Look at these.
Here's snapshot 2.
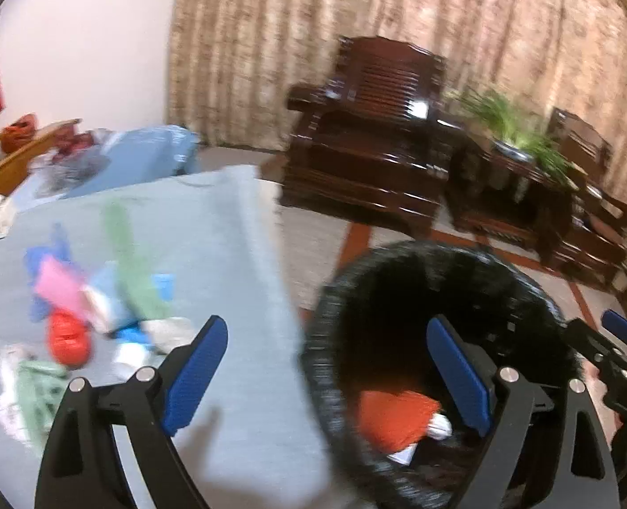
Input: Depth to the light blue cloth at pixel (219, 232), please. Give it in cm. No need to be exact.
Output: 35
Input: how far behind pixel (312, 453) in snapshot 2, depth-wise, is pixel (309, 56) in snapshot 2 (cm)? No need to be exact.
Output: 144
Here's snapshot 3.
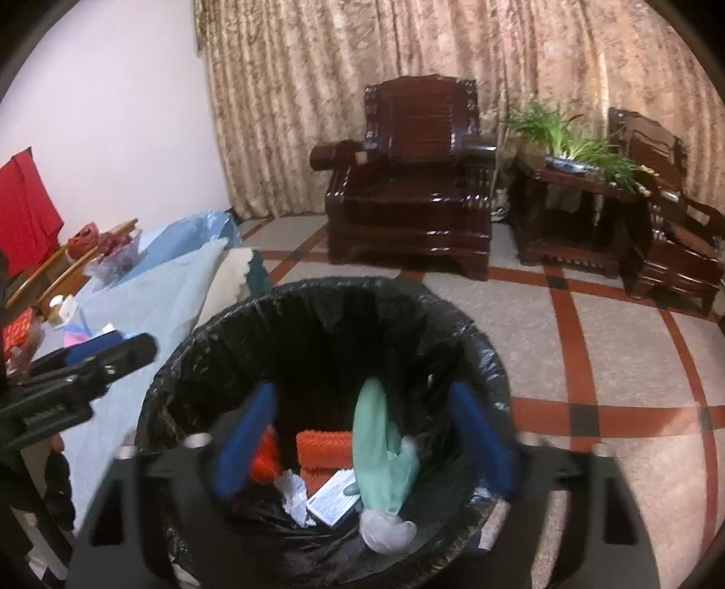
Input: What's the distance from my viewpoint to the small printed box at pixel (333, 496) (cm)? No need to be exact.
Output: 34
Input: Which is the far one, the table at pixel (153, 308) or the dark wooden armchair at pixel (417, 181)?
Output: dark wooden armchair
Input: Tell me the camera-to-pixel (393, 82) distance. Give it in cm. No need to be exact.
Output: 130
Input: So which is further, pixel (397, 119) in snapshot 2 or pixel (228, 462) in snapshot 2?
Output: pixel (397, 119) in snapshot 2
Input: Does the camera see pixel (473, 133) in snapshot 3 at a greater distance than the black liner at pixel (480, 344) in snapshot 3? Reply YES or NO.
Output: YES
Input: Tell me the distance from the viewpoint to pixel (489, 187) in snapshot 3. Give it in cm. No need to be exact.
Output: 99
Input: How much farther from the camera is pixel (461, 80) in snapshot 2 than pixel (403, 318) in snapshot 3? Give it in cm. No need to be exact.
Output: 107
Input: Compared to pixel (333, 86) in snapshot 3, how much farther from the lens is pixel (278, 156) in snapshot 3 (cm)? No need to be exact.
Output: 46
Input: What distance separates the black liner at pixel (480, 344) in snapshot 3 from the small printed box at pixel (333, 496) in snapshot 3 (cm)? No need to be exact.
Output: 31
